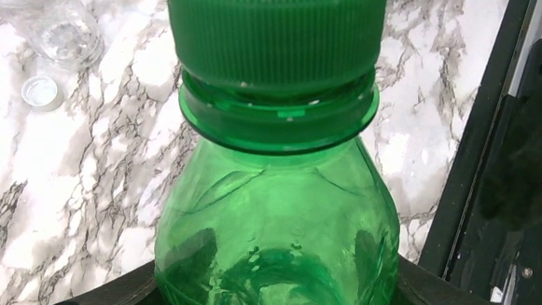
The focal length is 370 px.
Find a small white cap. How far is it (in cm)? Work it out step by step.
Position in the image: (40, 91)
Edges: (28, 79), (56, 107)
Span in the image = sqrt((56 - 28)^2 + (107 - 79)^2) = 40 px
Real span ≈ 3.9 cm
Depth = focal length * real span / span in the image = 370 * 3.9 / 40 = 36.1 cm
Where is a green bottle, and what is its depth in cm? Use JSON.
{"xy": [276, 245], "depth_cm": 7.4}
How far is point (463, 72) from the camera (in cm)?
42.9
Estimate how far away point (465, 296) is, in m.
0.081
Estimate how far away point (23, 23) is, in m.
0.297
